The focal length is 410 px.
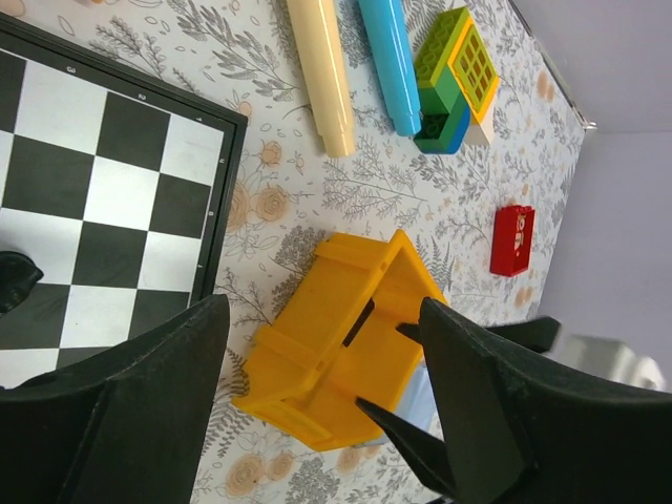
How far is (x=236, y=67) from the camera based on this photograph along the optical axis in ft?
0.94

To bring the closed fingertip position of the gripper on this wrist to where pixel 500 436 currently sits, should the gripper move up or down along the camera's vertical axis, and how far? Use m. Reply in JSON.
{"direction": "down", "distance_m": 0.017}

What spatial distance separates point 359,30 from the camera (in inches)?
14.10

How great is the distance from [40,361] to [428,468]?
228mm

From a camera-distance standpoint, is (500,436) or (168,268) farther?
(168,268)

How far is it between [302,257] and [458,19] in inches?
11.30

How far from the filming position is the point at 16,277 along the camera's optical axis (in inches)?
7.01

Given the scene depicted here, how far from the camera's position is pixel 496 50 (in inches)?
20.67

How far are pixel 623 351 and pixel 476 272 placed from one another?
1.432 feet

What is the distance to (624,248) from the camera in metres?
0.78

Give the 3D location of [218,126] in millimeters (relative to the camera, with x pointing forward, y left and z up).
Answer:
(264, 70, 83)

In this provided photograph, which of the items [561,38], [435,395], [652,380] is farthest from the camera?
[561,38]

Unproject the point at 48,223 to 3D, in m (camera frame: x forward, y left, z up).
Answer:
(0.209, 0.144, 0.017)

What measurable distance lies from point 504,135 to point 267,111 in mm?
407

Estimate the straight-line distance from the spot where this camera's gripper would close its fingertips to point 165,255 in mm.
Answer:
146

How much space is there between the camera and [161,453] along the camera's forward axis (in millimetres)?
89

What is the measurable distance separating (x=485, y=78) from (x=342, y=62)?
22.3 centimetres

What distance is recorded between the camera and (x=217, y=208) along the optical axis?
0.27 m

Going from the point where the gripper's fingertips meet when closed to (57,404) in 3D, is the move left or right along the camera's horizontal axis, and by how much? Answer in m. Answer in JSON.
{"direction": "left", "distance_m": 0.034}

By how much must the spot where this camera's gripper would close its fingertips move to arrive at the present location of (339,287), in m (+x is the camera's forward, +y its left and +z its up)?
(0.178, -0.011, -0.007)

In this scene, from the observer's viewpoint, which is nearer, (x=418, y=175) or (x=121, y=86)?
(x=121, y=86)

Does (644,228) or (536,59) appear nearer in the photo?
(536,59)

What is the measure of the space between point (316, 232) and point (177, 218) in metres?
0.14

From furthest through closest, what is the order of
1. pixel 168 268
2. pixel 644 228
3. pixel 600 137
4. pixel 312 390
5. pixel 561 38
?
1. pixel 600 137
2. pixel 644 228
3. pixel 561 38
4. pixel 312 390
5. pixel 168 268

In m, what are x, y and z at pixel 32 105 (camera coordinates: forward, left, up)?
(0.196, 0.143, 0.072)

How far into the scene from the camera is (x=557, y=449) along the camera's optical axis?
6.1 cm

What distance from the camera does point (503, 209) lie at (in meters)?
0.60
